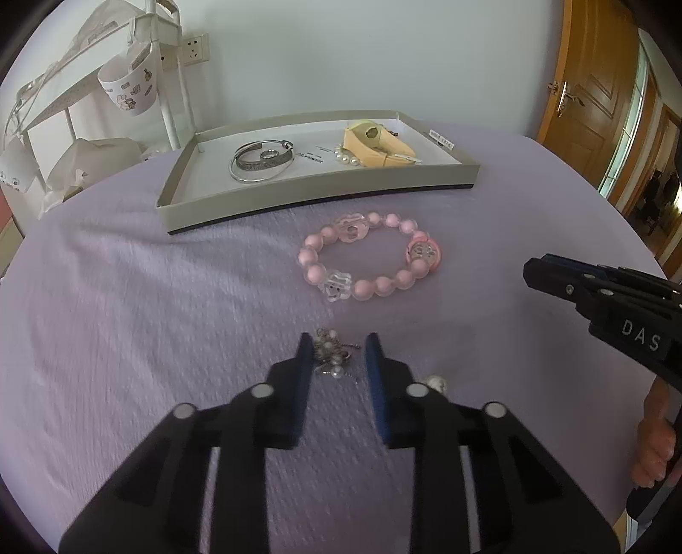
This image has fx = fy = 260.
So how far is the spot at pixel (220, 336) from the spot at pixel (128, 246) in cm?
14.1 cm.
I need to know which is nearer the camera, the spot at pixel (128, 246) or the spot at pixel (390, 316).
The spot at pixel (390, 316).
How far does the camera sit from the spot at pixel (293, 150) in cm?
26.9 cm.
